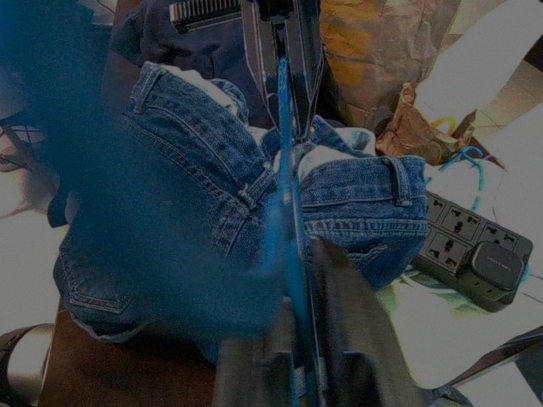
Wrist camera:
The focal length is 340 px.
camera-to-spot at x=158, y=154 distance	287 millimetres
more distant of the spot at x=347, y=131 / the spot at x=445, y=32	The spot at x=445, y=32
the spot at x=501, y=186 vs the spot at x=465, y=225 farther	The spot at x=501, y=186
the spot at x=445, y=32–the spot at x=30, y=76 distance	551 millimetres
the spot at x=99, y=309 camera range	269 millimetres
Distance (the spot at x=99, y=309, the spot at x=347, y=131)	317 millimetres
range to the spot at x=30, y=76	112 millimetres
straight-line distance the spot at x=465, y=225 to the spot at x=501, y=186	165 millimetres
